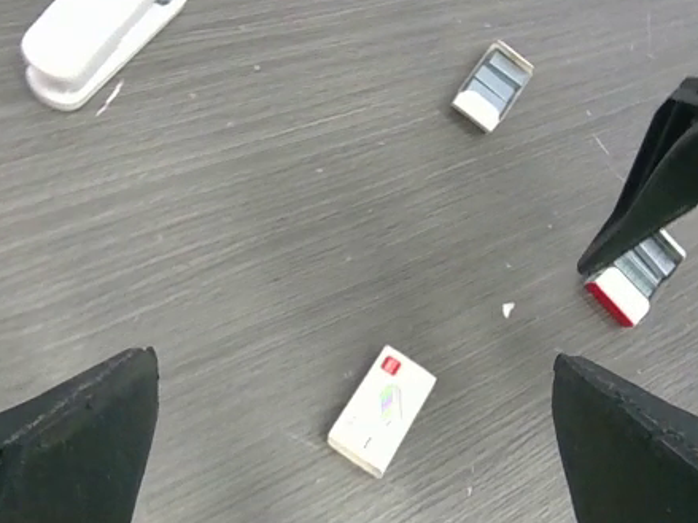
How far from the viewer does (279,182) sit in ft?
1.21

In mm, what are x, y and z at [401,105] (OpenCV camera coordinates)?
(32, -94, 417)

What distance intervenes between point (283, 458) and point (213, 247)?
0.11 metres

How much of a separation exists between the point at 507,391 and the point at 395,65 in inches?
8.17

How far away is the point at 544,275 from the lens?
40.5 cm

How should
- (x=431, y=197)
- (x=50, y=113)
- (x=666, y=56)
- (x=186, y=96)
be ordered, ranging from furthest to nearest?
1. (x=666, y=56)
2. (x=431, y=197)
3. (x=186, y=96)
4. (x=50, y=113)

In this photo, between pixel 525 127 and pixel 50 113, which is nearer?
pixel 50 113

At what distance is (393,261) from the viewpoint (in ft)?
1.23

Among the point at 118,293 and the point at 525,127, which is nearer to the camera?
the point at 118,293

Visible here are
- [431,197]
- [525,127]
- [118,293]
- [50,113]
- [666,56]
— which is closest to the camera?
[118,293]

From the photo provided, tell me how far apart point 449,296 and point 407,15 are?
0.19 m

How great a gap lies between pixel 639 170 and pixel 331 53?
0.20 meters

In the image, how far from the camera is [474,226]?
0.40 metres

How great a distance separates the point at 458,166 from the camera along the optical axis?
0.41 m

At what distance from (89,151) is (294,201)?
4.10 inches

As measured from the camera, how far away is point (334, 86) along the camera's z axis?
1.328ft

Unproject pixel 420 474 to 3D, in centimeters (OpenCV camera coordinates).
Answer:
(3.5, 10.5, 33.3)

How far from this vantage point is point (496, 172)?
422 mm

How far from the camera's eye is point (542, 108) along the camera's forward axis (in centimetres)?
45.6

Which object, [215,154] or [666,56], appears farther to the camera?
[666,56]

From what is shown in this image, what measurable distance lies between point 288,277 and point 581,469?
0.24 m

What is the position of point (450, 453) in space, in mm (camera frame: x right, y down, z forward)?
(52, 97, 343)

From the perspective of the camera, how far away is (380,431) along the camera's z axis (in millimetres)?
318
